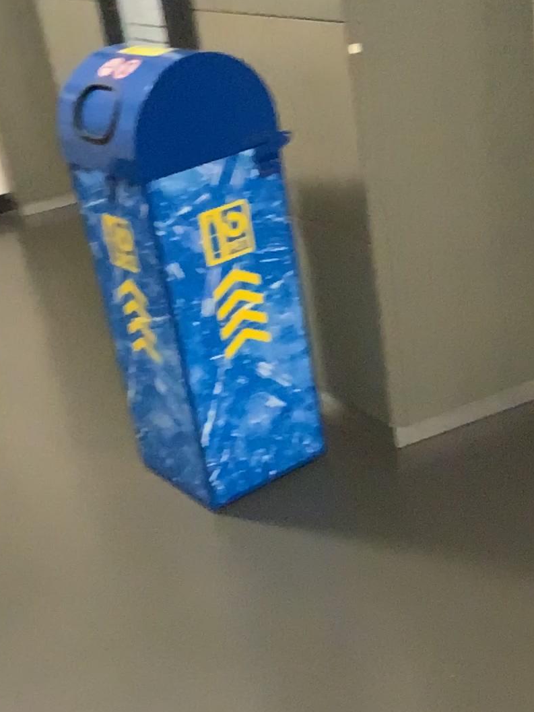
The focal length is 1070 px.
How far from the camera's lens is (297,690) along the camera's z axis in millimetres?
2054

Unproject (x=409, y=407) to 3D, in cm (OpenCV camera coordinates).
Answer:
(37, 13, 279)

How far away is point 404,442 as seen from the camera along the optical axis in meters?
2.80

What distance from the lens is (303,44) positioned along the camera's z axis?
103 inches

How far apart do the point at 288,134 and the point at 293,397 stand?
660 mm

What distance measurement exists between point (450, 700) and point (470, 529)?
1.86 feet

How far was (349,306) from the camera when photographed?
274 cm

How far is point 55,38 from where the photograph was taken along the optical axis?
164 inches

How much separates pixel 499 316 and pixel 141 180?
1020 millimetres

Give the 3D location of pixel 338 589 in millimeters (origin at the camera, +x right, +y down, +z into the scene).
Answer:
(156, 508, 2329)

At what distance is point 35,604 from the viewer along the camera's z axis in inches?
96.3

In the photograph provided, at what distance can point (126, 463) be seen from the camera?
2.98 metres

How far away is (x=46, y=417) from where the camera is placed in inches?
131

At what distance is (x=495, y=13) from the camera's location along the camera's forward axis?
8.14ft

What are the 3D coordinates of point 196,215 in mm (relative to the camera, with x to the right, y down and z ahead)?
(-157, -316, 2428)

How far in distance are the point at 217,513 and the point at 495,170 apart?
1088mm
